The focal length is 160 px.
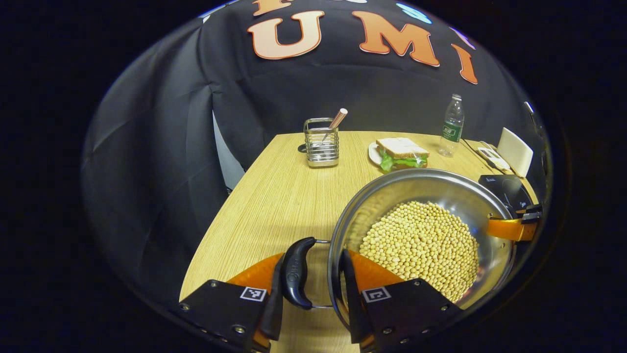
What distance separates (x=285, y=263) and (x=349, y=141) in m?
0.435

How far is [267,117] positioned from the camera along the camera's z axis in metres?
0.609

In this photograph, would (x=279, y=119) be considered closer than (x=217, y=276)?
No

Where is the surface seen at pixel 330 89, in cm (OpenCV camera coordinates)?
(6.5, -37.6, 49.3)

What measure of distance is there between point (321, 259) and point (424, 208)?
0.170 metres

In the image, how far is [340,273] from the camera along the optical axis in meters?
0.096

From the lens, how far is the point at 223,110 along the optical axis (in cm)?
49.6

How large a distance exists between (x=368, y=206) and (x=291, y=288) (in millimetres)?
127

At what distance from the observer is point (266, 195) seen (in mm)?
286

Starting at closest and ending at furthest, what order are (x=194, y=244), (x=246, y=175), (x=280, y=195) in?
(x=280, y=195)
(x=246, y=175)
(x=194, y=244)

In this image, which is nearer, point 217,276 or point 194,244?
point 217,276

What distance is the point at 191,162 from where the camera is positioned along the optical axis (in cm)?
43.4

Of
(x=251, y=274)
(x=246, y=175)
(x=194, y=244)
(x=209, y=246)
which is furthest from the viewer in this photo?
(x=194, y=244)

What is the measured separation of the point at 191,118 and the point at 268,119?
1.089 ft

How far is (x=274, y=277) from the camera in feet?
0.278

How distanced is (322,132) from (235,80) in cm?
49.3

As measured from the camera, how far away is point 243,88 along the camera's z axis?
0.489 metres

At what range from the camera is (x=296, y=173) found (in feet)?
1.125

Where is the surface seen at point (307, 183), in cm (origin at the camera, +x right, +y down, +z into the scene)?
(-1.2, 1.0, 30.8)

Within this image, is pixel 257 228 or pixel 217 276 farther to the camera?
pixel 257 228

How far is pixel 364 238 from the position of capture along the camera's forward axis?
0.555 ft

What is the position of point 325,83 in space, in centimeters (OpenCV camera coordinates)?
(4.7, -39.9, 48.0)

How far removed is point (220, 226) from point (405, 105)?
2.198ft
